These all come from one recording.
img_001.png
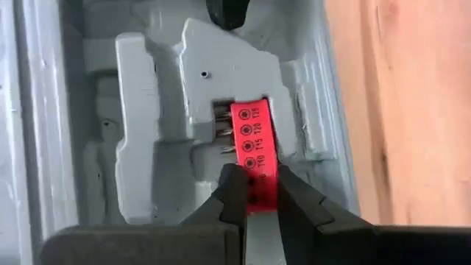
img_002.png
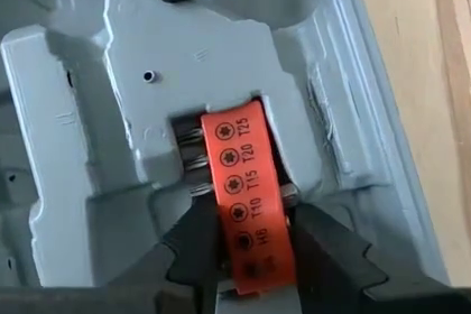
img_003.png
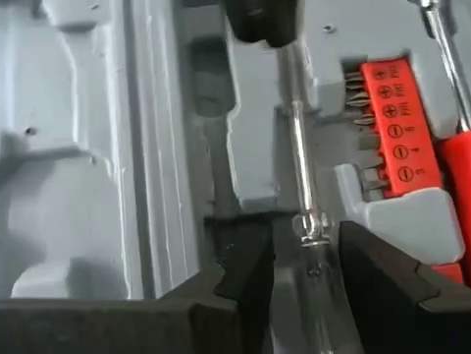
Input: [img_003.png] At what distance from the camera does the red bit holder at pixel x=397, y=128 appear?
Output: 10.1 centimetres
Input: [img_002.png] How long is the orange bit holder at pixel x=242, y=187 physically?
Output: 4.3 centimetres
